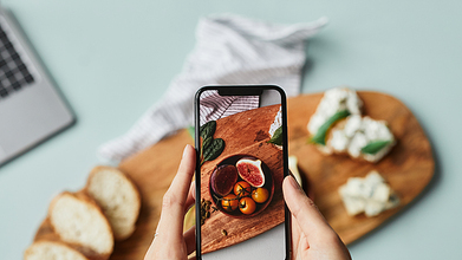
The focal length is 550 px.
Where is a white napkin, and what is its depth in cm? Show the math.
Location: (221, 66)
Endpoints: (98, 151), (325, 19)
Size in the image = sqrt((325 - 98)^2 + (151 - 19)^2) = 263 px
True size ≈ 31.7 cm
Depth = focal length * true size / size in the image = 550 * 31.7 / 263 = 66.3 cm
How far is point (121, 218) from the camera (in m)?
0.624
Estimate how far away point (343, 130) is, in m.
0.609
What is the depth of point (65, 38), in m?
0.699
